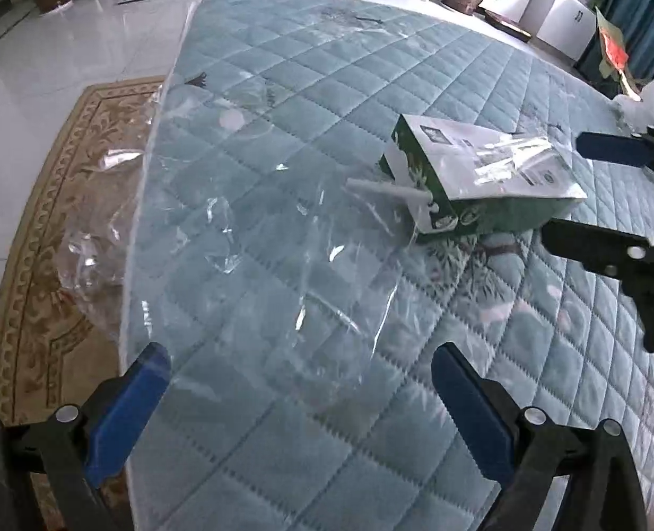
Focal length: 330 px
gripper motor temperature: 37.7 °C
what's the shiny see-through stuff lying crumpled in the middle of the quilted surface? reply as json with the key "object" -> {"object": "clear plastic bag or wrap"}
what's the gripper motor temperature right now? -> the gripper motor is at 37.7 °c.
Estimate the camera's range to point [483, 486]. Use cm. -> 11.4 centimetres
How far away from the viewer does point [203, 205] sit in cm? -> 14.8 centimetres
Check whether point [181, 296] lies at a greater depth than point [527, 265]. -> no
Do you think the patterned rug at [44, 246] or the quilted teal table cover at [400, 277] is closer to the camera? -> the quilted teal table cover
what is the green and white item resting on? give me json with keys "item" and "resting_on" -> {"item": "green and white box", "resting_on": "light blue quilted cover"}
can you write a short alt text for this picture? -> box and clear plastic on a quilted cover
